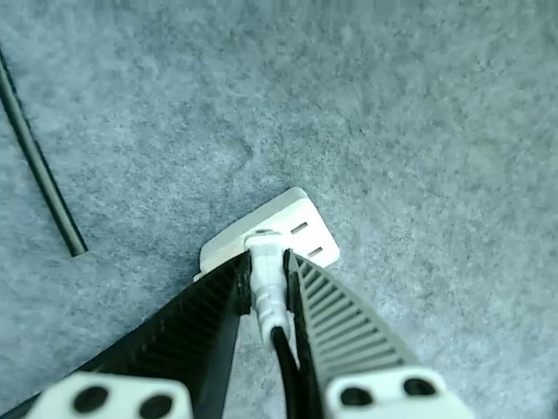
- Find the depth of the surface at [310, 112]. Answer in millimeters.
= 153
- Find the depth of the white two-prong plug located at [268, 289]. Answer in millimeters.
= 122
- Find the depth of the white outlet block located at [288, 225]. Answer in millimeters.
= 150
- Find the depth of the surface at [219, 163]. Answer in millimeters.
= 152
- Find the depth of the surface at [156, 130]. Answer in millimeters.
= 143
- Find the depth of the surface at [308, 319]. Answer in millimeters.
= 99
